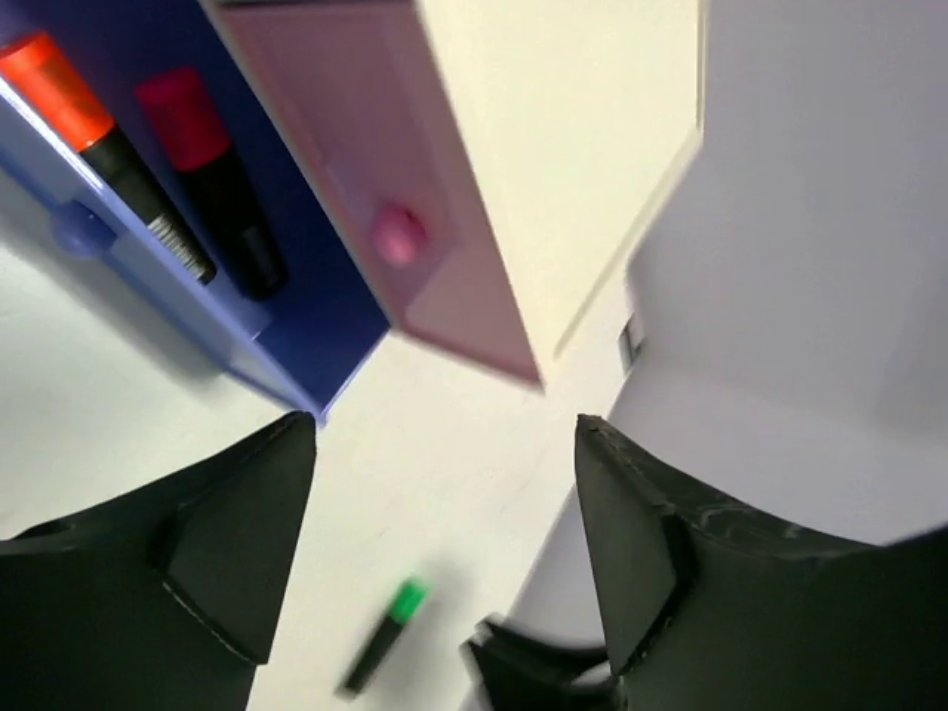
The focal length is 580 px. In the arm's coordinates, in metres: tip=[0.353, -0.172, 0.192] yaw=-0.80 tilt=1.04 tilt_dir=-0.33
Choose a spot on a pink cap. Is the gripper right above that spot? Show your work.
Pink cap: pixel (172, 97)
Spot straight below the gripper: (92, 290)
Offset right in the picture ~ 0.040 m
Offset up in the picture ~ 0.071 m
Picture right, in the arm's axes = (cos(yaw), sin(yaw)) = (cos(-0.80), sin(-0.80)) = (0.697, -0.717)
Picture up, in the arm's axes = (-sin(yaw), cos(yaw)) = (0.717, 0.697)
Move = offset right * picture right + offset up * picture up = 0.040 * (0.697, -0.717) + 0.071 * (0.717, 0.697) = (0.079, 0.021) m
New position = tip + move = (0.353, -0.172) + (0.079, 0.021) = (0.432, -0.151) m
Distance to move = sqrt(0.079**2 + 0.021**2) = 0.082 m
Lined up (within 0.02 m)? 0.082 >= 0.02, so no
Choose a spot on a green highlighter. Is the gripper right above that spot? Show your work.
Green highlighter: pixel (406, 603)
Spot straight below the gripper: (92, 290)
Offset right in the picture ~ 0.162 m
Offset up in the picture ~ -0.338 m
Picture right, in the arm's axes = (cos(yaw), sin(yaw)) = (cos(-0.80), sin(-0.80)) = (0.697, -0.717)
Picture up, in the arm's axes = (-sin(yaw), cos(yaw)) = (0.717, 0.697)
Move = offset right * picture right + offset up * picture up = 0.162 * (0.697, -0.717) + (-0.338) * (0.717, 0.697) = (-0.129, -0.352) m
New position = tip + move = (0.353, -0.172) + (-0.129, -0.352) = (0.224, -0.524) m
Distance to move = sqrt((-0.129)**2 + (-0.352)**2) = 0.375 m
Lined up (within 0.02 m)? 0.375 >= 0.02, so no
